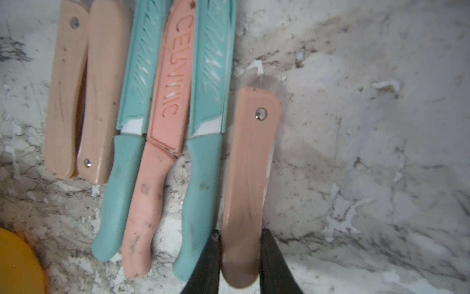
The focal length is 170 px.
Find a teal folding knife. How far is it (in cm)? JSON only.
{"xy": [216, 12], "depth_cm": 7.6}
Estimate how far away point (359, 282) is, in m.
0.092
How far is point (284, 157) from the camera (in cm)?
8.9
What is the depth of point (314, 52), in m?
0.079
